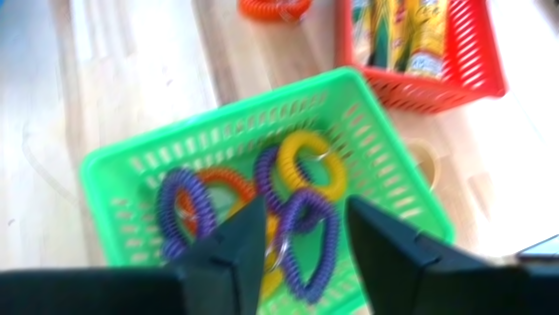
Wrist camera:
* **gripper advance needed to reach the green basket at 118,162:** 2.8 centimeters
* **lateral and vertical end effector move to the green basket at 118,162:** left by 9.0 centimeters / up by 0.7 centimeters
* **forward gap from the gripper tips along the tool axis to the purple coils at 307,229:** 4.8 centimeters
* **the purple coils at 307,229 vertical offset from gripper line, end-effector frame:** down by 4.4 centimeters
